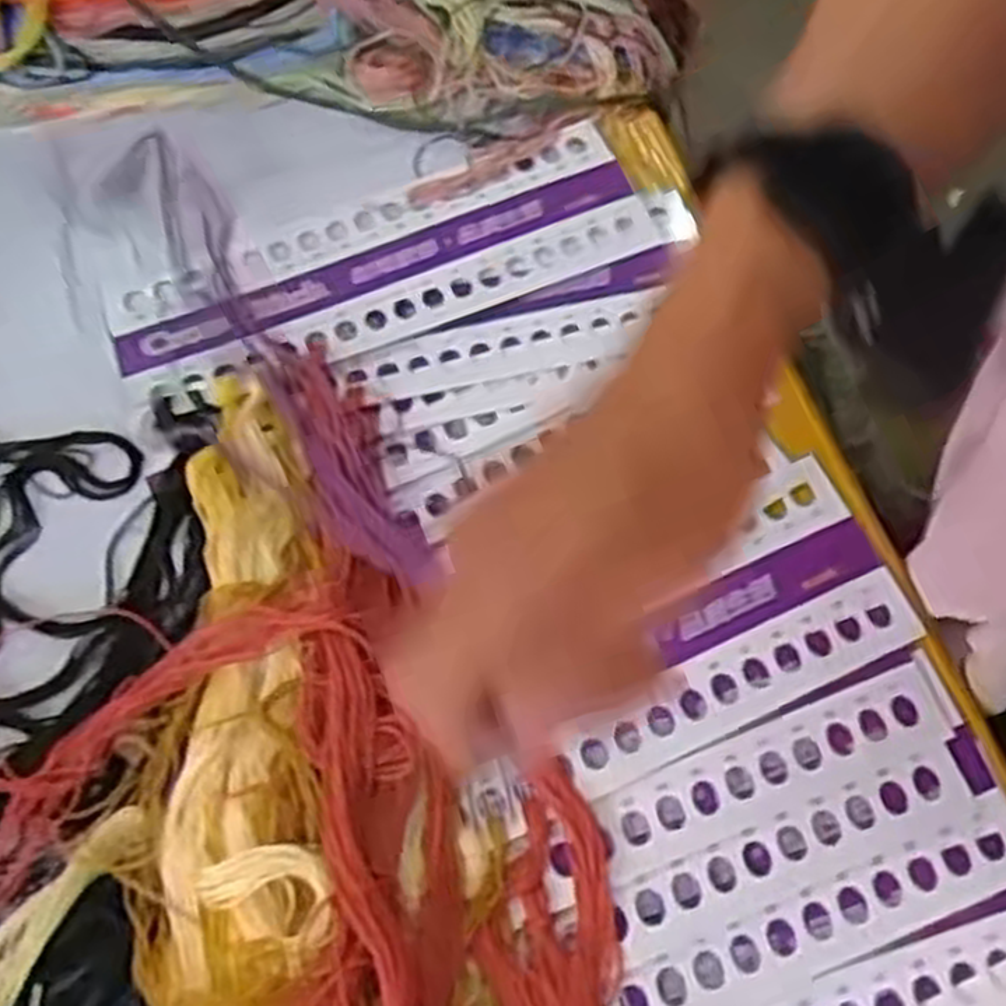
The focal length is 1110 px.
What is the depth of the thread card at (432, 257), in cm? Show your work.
Endpoints: (119, 365), (678, 163)
Real span ~ 26.8 cm
Span in pixels = sqrt((678 - 119)**2 + (365 - 163)**2) = 594 px
Depth = focal length * real span / span in pixels = 1110 * 26.8 / 594 = 50.1 cm
